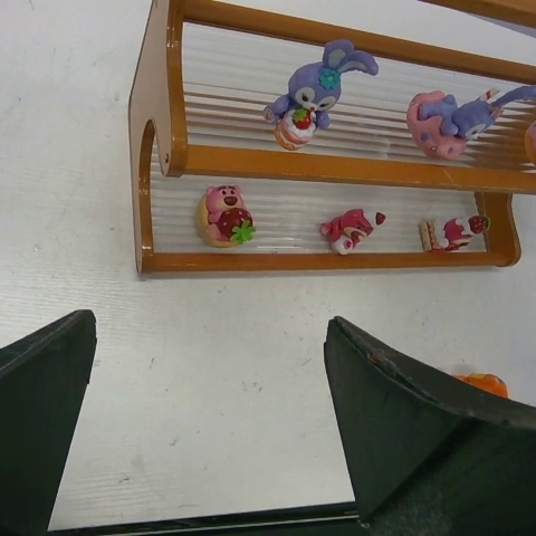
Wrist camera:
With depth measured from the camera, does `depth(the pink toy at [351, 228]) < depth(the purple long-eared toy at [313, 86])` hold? no
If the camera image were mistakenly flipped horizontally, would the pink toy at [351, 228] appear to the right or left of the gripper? left
